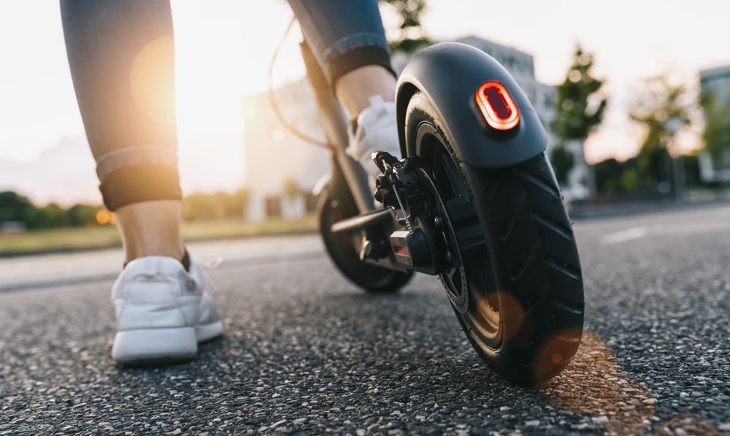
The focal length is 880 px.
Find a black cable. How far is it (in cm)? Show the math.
Position in the image: (276, 104)
Opposite edges: (286, 27), (299, 138)
Size in pixels = √((299 - 286)² + (138 - 27)²) = 112 px
Physical size ≈ 14.8 cm
Depth = focal length · physical size / size in pixels = 880 · 14.8 / 112 = 116.3 cm
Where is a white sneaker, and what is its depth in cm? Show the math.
Position in the image: (161, 311)
Opposite edges: (133, 364), (190, 258)
Size in pixels = √((190 - 133)² + (364 - 258)²) = 120 px
Physical size ≈ 11.7 cm
Depth = focal length · physical size / size in pixels = 880 · 11.7 / 120 = 85.8 cm
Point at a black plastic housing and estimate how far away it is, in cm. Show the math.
Position in the image: (461, 109)
Opposite edges: (412, 60), (536, 155)
Size in pixels = √((536 - 412)² + (155 - 60)²) = 156 px
Physical size ≈ 11.5 cm
Depth = focal length · physical size / size in pixels = 880 · 11.5 / 156 = 64.9 cm
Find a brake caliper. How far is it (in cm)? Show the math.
Position in the image: (412, 215)
Opposite edges: (388, 153), (432, 274)
Size in pixels = √((432 - 388)² + (274 - 153)²) = 129 px
Physical size ≈ 10.5 cm
Depth = focal length · physical size / size in pixels = 880 · 10.5 / 129 = 71.6 cm
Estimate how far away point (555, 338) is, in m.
0.643
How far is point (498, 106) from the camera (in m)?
0.632
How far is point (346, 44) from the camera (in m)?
0.830
